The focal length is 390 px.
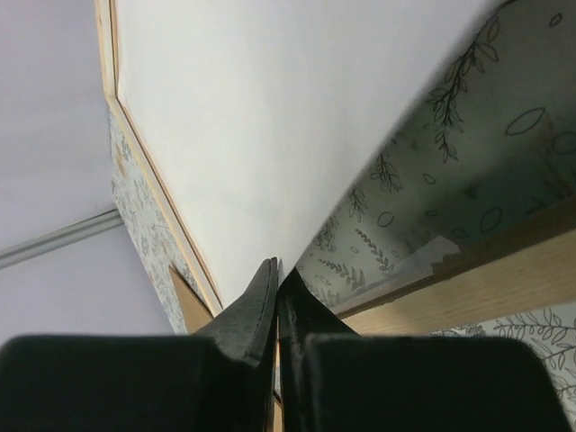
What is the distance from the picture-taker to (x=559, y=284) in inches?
3.56

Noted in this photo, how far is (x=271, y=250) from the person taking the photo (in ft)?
0.842

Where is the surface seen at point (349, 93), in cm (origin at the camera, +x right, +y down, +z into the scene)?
(2.4, -4.7, 15.0)

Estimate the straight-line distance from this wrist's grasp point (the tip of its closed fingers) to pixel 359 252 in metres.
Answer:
0.050

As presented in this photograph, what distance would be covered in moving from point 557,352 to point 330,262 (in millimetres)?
108

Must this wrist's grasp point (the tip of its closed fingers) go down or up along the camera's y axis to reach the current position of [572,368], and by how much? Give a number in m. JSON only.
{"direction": "down", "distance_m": 0.026}

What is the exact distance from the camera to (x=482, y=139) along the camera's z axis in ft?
0.376

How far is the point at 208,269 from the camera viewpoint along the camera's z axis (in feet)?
1.240

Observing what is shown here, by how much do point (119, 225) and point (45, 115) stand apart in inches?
16.39

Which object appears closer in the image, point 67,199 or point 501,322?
point 501,322

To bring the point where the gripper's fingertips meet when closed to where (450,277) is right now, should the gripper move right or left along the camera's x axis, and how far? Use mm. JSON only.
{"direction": "right", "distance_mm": 52}

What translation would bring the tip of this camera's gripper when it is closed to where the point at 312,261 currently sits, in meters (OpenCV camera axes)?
(0.017, 0.006, 0.073)

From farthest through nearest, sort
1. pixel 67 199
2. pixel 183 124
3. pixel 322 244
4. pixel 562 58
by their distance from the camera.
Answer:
pixel 67 199 > pixel 183 124 > pixel 322 244 > pixel 562 58

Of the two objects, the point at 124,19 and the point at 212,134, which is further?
the point at 124,19

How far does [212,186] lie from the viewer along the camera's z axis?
0.300m

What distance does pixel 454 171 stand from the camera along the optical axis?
0.126 meters

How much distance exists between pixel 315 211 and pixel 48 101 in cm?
43.0

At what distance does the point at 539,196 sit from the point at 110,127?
0.588 m

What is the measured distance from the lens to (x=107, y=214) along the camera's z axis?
84.9 centimetres

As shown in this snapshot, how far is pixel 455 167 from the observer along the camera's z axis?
0.411 ft

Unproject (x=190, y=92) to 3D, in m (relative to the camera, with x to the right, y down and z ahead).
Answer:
(-0.069, -0.087, 0.273)

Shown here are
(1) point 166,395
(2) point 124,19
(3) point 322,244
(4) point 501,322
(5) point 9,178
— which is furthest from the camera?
(5) point 9,178

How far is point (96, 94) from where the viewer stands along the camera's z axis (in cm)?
50.1

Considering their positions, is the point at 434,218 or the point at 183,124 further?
the point at 183,124

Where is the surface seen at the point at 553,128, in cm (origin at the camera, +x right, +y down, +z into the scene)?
(6.7, -2.2, 9.8)

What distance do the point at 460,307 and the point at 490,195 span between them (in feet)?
0.115

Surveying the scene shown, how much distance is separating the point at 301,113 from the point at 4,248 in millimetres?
808
